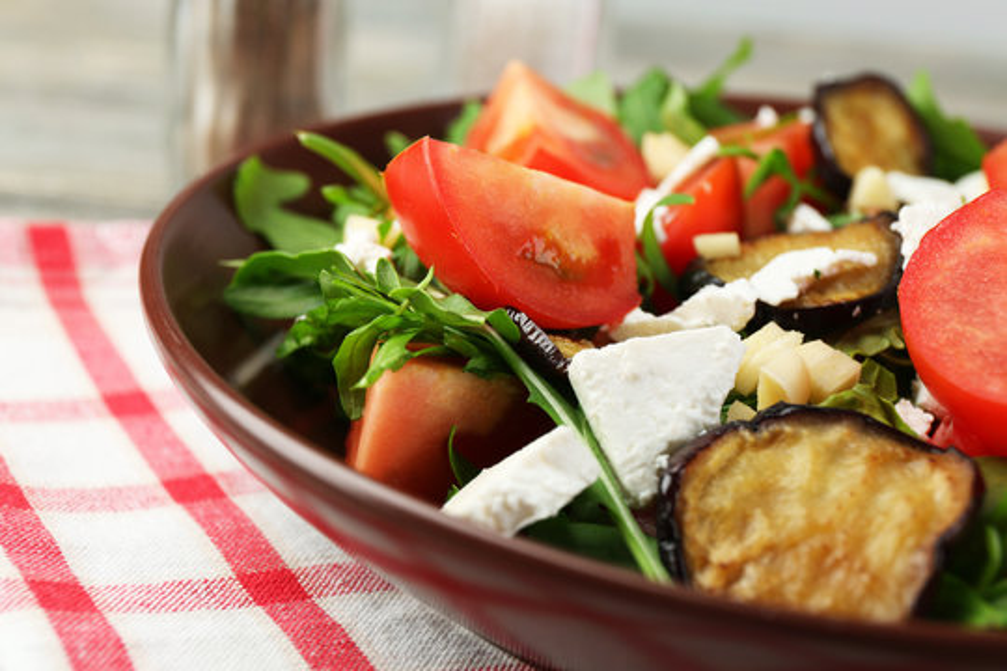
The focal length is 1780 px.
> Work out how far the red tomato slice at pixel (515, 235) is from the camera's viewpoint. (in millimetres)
I'd estimate 366 mm.
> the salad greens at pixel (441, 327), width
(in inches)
Around 1.2 in across.
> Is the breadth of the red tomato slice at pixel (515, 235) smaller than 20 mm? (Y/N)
N
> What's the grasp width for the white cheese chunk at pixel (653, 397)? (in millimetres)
Maybe 32 mm.
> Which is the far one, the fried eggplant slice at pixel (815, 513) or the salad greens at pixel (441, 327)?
Probably the salad greens.
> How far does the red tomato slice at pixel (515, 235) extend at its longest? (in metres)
0.058 m or so.
